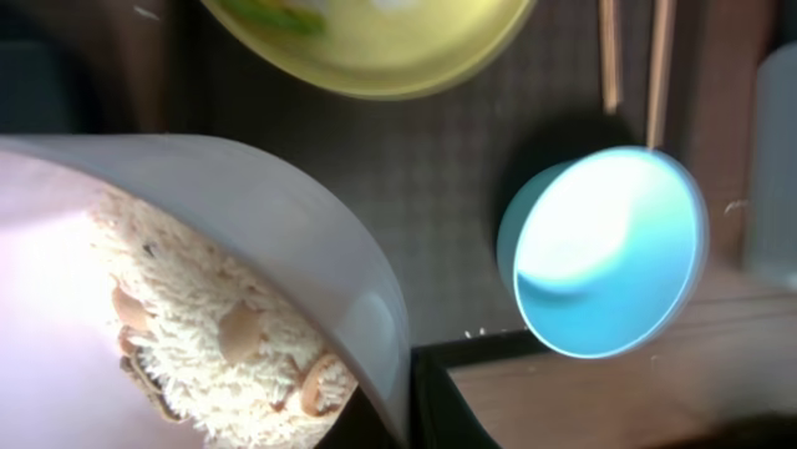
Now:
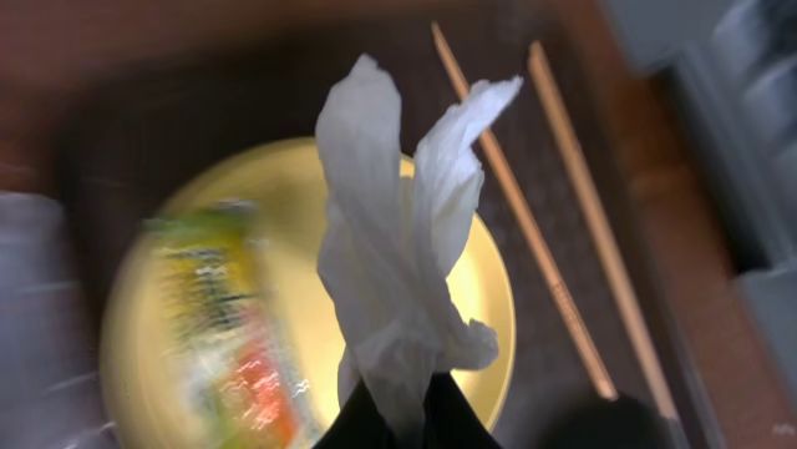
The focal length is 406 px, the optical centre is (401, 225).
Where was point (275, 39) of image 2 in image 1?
out of view
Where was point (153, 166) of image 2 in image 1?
out of view
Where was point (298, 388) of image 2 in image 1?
out of view
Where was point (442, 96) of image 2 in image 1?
out of view
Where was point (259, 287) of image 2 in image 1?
out of view
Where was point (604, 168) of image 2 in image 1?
out of view
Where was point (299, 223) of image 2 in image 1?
out of view
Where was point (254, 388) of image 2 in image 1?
out of view
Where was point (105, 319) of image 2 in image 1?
out of view
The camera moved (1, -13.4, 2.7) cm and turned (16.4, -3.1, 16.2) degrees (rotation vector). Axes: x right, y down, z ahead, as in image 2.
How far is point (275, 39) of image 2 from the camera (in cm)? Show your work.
In image 1: out of view, so can't triangulate
Estimated depth: about 22.5 cm
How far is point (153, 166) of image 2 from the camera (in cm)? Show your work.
In image 1: out of view, so can't triangulate
Estimated depth: about 20.3 cm
